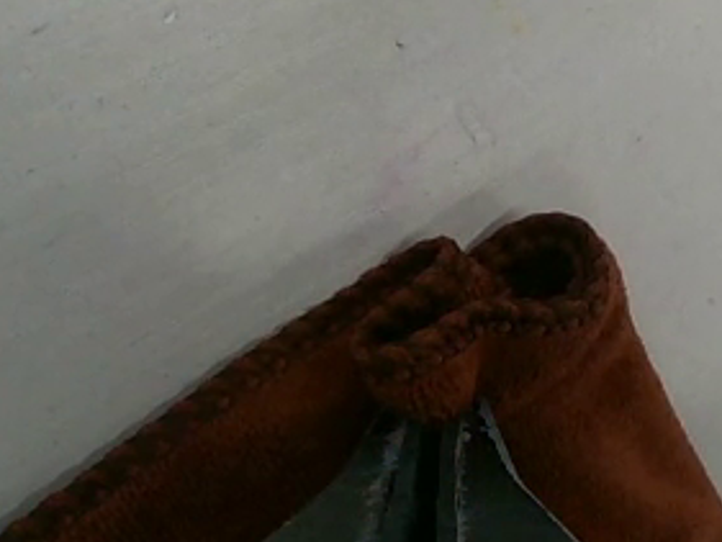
From where the picture was taken, the spot at pixel column 648, row 237 is about 17 centimeters away.
The spot at pixel column 430, row 73 is at a depth of 15 centimeters.
The distance from the camera to the spot at pixel column 404, row 75 is 15 centimeters.
Out of the spot at pixel column 664, row 427 and the spot at pixel column 247, row 155, closest to the camera is the spot at pixel column 247, row 155.
Going straight from the spot at pixel column 247, row 155 to the spot at pixel column 648, row 237 covers 7 centimeters.
Looking through the camera, the spot at pixel column 271, row 47 is about 14 centimeters away.
